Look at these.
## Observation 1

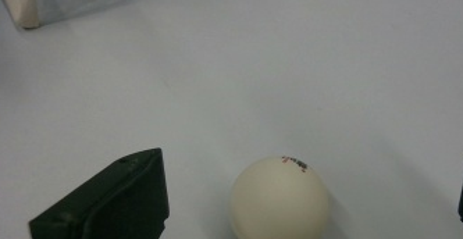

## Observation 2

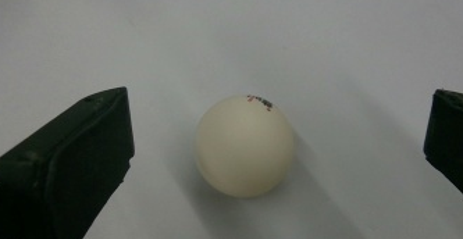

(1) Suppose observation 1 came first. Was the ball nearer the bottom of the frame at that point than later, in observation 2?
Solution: yes
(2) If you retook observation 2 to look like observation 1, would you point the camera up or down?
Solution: up
